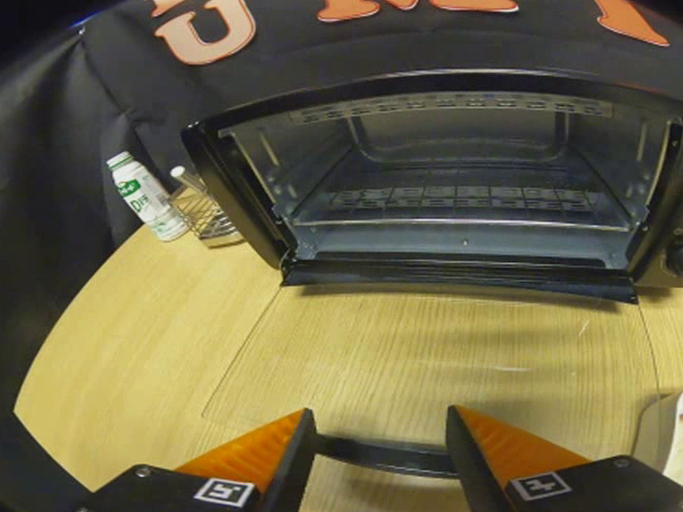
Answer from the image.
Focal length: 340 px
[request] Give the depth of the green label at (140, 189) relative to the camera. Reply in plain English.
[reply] Maybe 20.9in.
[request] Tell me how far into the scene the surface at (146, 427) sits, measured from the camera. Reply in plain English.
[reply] I'd estimate 9.5in.
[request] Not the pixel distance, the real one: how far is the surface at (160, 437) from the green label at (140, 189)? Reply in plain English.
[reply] I'd say 19.0in.
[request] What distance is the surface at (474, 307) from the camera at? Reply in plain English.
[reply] I'd estimate 9.5in.
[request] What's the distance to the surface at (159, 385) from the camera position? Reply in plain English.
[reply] 10.9in.
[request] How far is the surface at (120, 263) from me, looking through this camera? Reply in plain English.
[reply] Looks like 22.9in.
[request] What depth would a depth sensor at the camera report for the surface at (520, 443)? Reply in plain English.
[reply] Approximately 3.6in.
